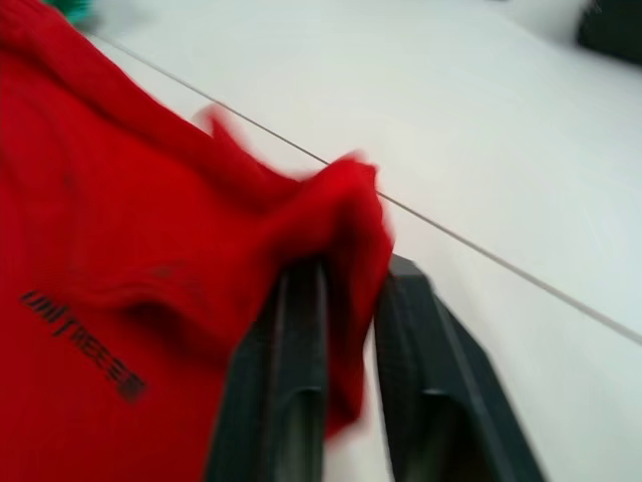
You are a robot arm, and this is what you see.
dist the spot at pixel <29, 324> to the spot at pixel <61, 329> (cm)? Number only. 1.2
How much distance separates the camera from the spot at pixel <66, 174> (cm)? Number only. 16.9
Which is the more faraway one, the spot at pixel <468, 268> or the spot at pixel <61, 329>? spot at pixel <468, 268>
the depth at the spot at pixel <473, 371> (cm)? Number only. 6.2
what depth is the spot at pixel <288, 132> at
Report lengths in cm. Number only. 22.3
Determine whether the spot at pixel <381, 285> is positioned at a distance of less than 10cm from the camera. yes
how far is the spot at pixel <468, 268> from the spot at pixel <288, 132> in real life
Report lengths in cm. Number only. 12.3
